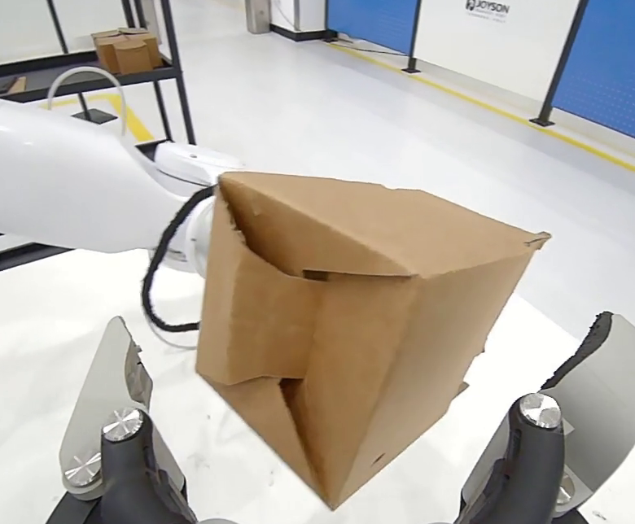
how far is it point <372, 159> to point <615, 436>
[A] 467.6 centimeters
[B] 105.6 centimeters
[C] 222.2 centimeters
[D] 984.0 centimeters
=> [C]
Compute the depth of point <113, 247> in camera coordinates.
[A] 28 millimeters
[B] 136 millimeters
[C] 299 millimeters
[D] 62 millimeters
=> [C]
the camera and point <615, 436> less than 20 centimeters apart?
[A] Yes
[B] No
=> [A]
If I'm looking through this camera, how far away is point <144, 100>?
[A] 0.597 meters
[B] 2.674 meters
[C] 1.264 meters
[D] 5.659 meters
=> [B]
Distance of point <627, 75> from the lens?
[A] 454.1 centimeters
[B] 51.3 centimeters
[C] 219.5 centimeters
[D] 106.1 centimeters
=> [C]
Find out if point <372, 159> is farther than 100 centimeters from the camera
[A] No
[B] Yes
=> [B]
